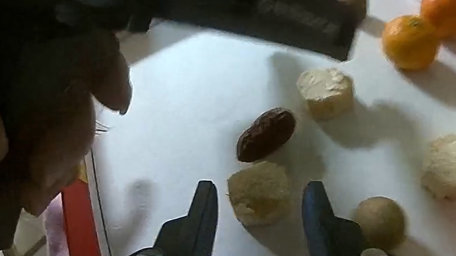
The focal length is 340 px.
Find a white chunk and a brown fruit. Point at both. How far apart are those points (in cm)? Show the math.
White chunk: at (452, 163), depth: about 12.4 cm
Brown fruit: at (271, 131), depth: about 15.6 cm
Offset in the image plane: about 7.6 cm
Depth offset = 15.6 - 12.4 = 3.2 cm
Distance = sqrt(offset in the image plane^2 + depth offset^2) = sqrt(7.6^2 + 3.2^2) = 8.2 cm
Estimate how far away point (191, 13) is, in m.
0.072
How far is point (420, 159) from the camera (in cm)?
14.9
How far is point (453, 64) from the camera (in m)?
0.185
